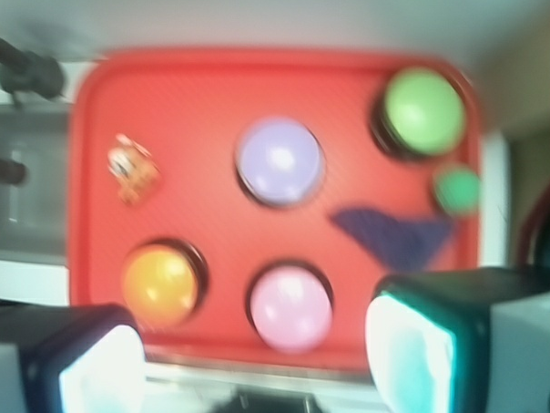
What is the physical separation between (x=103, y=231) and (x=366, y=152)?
272mm

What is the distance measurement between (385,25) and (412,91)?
0.204 ft

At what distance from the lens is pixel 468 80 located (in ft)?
0.971

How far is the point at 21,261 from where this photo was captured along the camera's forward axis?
297mm

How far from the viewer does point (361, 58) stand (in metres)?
0.295

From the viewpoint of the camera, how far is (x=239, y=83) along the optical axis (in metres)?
0.299

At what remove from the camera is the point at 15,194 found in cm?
30.5

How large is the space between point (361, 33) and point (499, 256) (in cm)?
25.3

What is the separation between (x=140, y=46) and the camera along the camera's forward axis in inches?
11.40

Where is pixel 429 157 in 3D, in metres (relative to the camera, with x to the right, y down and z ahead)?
(0.145, -0.046, 0.286)

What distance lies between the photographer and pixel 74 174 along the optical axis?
0.283 meters

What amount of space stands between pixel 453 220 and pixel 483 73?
14.7cm

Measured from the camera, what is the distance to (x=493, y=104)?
11.02 inches

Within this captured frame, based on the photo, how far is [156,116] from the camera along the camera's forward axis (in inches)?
11.62

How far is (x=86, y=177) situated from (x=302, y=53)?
24.7 cm

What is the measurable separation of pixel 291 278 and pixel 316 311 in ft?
0.117

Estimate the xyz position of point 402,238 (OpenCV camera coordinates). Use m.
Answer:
(0.119, 0.030, 0.286)

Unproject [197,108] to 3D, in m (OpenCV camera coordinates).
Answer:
(-0.077, -0.099, 0.297)
